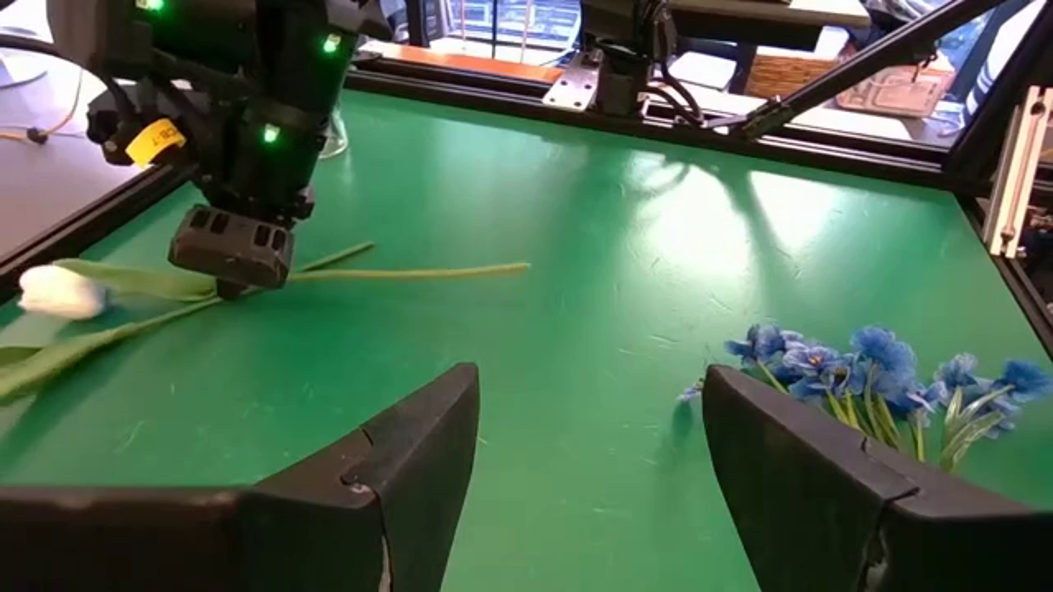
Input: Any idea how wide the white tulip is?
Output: around 1.2 inches
